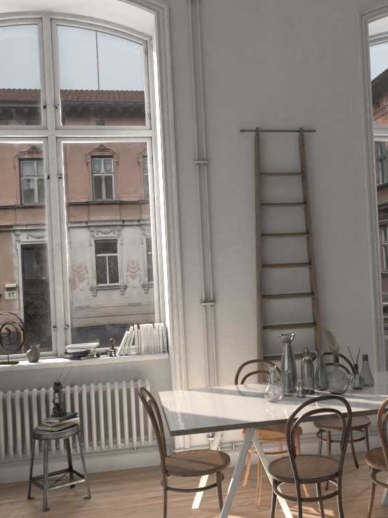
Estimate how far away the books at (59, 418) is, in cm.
446.1
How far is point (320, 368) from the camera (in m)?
4.008
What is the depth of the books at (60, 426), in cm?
445.4
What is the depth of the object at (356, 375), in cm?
402.5
